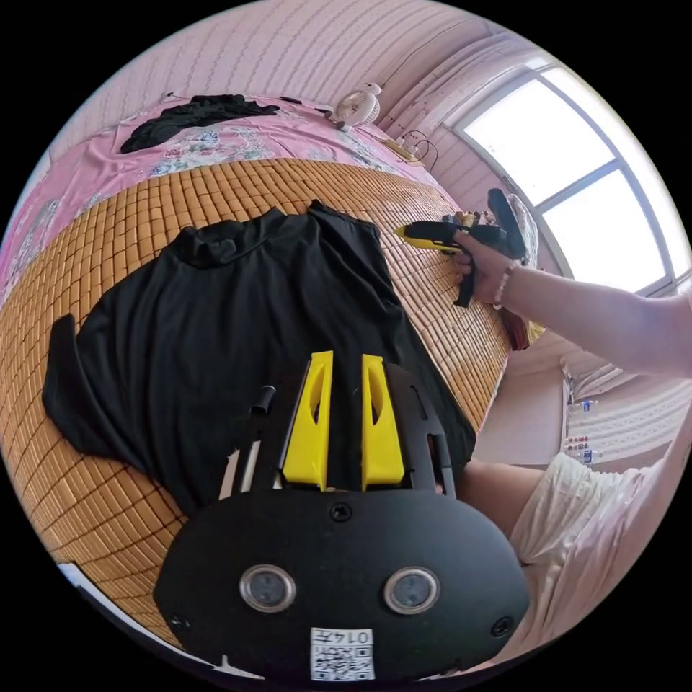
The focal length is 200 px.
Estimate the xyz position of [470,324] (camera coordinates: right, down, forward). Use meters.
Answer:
(0.383, -0.092, 0.568)

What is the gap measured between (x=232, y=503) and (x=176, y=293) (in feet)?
0.94

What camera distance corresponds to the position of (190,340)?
213mm

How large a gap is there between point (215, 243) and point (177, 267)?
0.07m

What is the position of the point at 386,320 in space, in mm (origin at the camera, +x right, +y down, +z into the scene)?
(73, -62, 379)

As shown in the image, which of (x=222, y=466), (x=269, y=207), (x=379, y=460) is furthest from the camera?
(x=269, y=207)

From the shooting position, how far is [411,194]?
2.260 ft

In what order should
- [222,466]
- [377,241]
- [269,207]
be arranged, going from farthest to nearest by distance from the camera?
1. [377,241]
2. [269,207]
3. [222,466]

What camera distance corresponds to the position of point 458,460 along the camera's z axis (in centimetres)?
38.7

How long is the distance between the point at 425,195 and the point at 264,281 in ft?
3.17

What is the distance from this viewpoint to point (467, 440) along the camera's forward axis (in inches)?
16.47

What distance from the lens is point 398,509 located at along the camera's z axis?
0.05 metres

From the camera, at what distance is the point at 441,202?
0.86 metres

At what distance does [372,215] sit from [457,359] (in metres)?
0.45

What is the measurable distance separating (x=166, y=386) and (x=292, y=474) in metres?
0.23

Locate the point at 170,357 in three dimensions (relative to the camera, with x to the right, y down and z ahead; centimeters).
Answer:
(-21.9, 0.6, 19.2)

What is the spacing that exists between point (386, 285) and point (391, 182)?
0.62 meters

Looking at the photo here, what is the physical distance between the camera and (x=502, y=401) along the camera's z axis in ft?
5.38

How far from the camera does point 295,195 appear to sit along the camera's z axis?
1.230 ft

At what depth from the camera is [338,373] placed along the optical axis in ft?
1.00

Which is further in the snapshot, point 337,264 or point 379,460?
point 337,264

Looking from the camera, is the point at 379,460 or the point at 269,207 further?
the point at 269,207

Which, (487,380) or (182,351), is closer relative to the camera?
(182,351)
